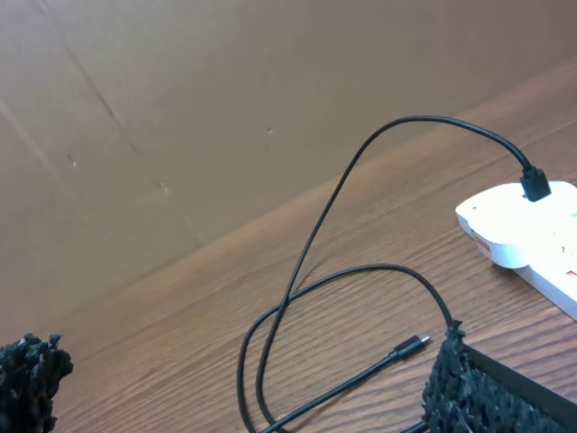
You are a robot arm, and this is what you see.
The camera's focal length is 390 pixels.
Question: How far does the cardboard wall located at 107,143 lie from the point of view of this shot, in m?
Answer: 0.578

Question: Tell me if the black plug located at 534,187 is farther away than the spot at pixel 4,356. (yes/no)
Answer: yes

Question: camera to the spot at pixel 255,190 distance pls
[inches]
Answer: 24.9

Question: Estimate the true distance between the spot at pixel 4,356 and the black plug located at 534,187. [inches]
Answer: 12.5

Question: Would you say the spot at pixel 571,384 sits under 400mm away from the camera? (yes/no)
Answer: yes

